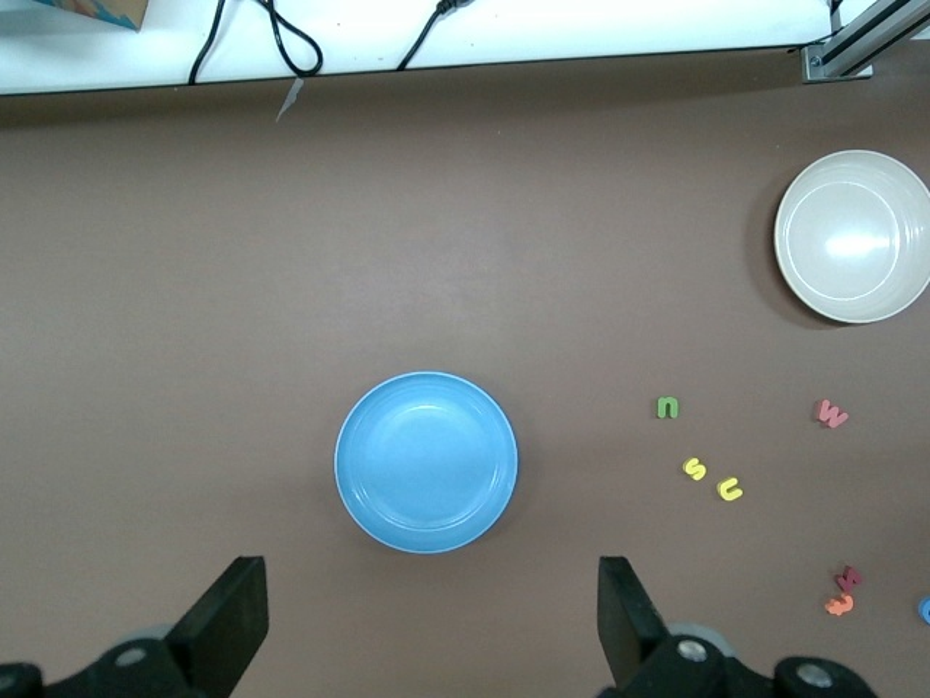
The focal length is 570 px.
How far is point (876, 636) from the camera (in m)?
0.67
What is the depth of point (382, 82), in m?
0.63
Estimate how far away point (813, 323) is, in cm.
65.7
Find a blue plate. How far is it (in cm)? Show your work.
Pixel: (427, 444)
Edge pixels: (334, 463), (516, 463)
Size in the image = 516 - 334 = 182 px
True size: about 19.9 cm
Distance from the camera = focal length * true size / size in the image = 570 * 19.9 / 182 = 62.3 cm
